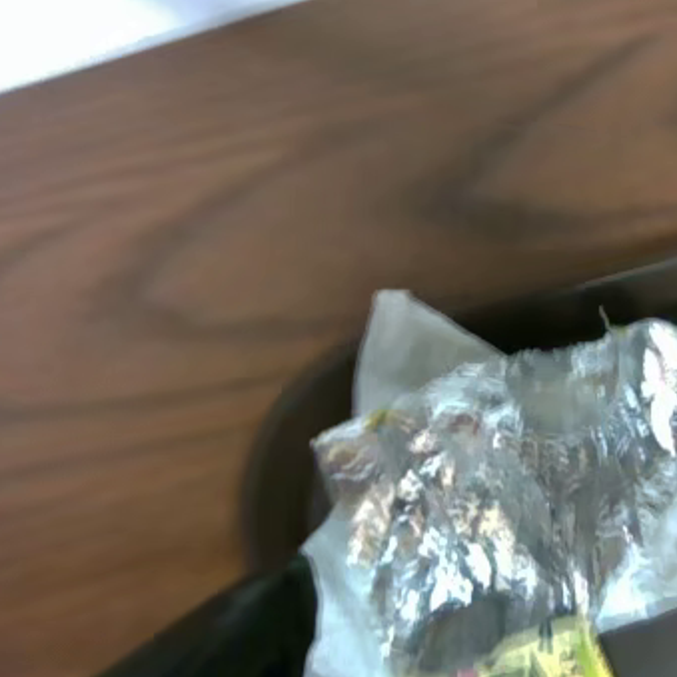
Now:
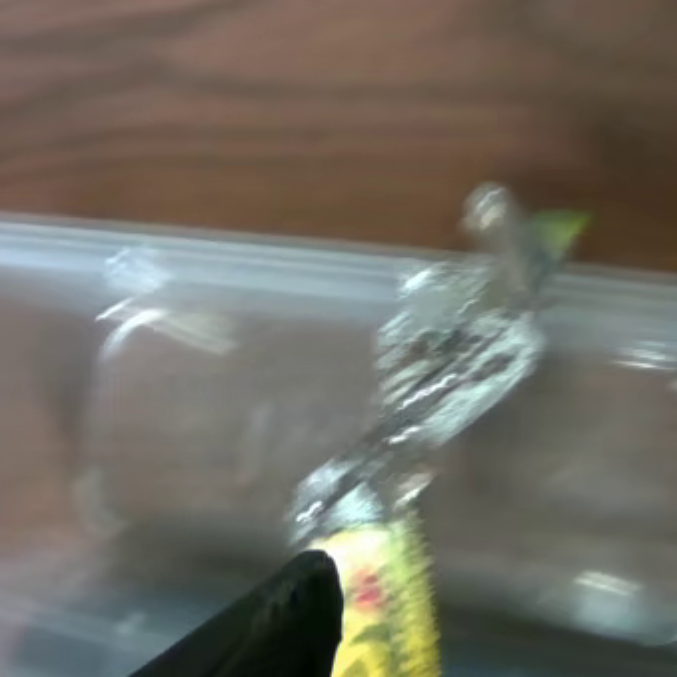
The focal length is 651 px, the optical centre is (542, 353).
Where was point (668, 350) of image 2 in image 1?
out of view
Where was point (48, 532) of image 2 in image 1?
out of view
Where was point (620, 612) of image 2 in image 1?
out of view
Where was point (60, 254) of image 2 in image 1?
out of view
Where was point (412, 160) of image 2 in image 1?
out of view
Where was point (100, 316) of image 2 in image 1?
out of view
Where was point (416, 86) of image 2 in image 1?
out of view
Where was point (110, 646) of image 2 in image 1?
out of view
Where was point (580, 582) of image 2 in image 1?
out of view
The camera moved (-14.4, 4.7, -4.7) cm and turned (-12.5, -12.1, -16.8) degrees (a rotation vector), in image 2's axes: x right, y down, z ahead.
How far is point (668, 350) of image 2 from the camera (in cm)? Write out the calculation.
Match in image 1: out of view, so can't triangulate
Depth by eye: about 25.4 cm
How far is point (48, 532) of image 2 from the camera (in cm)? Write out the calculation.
Match in image 1: out of view, so can't triangulate
Depth by eye: about 29.4 cm
